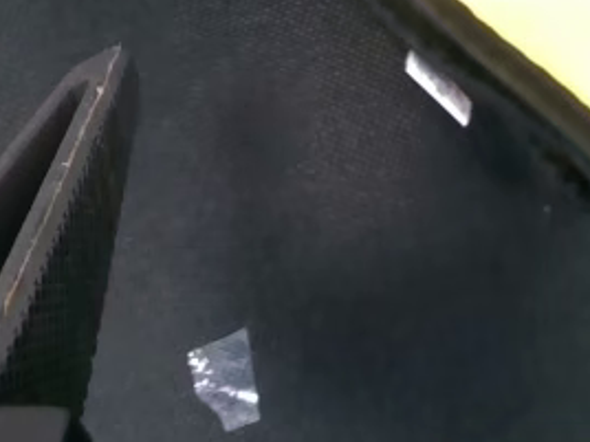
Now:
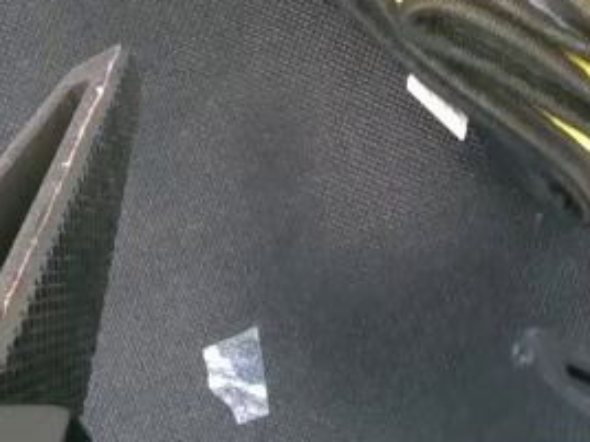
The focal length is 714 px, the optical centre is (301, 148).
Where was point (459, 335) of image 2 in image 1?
[461, 335]
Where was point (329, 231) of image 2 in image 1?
[323, 227]
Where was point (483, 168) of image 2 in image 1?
[488, 156]
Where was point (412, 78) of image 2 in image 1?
[413, 58]
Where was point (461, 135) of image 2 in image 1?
[464, 121]
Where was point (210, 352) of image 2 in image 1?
[196, 356]
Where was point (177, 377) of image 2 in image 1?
[161, 382]
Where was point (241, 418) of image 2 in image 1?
[229, 426]
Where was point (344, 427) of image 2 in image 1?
[340, 434]
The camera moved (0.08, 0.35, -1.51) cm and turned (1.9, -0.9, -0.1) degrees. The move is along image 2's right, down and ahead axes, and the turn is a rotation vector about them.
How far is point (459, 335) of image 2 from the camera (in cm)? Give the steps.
In image 1: (461, 335)
Lens distortion: small
Corrected for the turn = (461, 335) rotated by (-1.9, 0.9, 0.1) degrees = (474, 362)
Parallax in y = 362 - 335 = 27 px
Pixels from centre = 362 - 148 = 214 px
Depth = (focal length * move down - pixels from centre * move ahead) / parallax = (714 * 0.35 - 214 * (-1.51)) / 27 = (249.9 - (-323.14)) / 27 = 573.04 / 27 = 21.2 cm
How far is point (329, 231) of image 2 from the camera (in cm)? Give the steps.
In image 1: (323, 227)
Lens distortion: small
Corrected for the turn = (323, 227) rotated by (-1.9, 0.9, 0.1) degrees = (334, 251)
Parallax in y = 251 - 231 = 20 px
Pixels from centre = 251 - 148 = 103 px
Depth = (focal length * move down - pixels from centre * move ahead) / parallax = (714 * 0.35 - 103 * (-1.51)) / 20 = (249.9 - (-155.53)) / 20 = 405.43 / 20 = 20.3 cm
